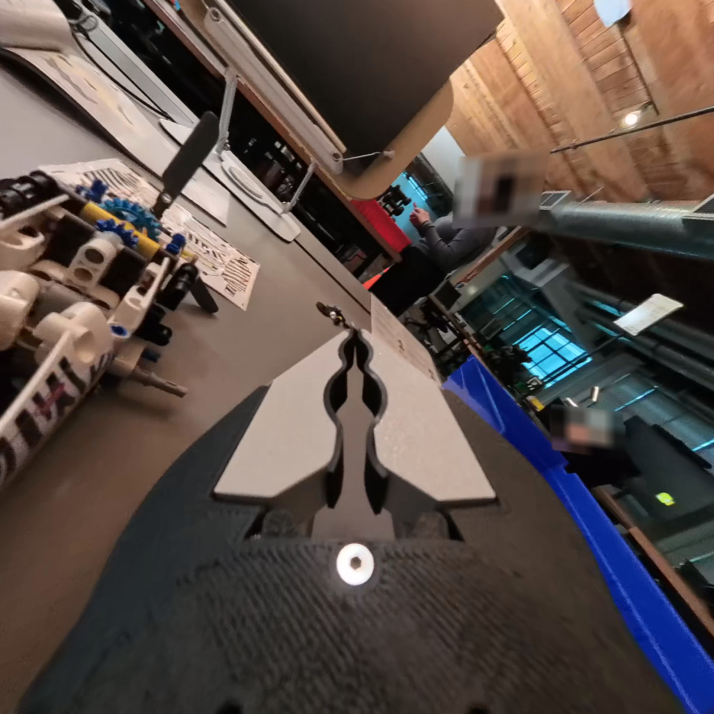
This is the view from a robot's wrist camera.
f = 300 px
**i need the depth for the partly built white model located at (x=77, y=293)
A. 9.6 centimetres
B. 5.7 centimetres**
A.

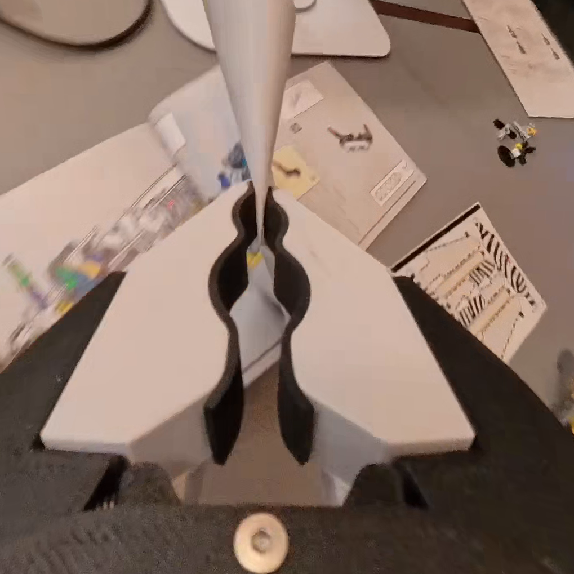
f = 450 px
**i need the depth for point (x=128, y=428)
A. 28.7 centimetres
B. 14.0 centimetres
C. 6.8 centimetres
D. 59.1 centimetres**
C.

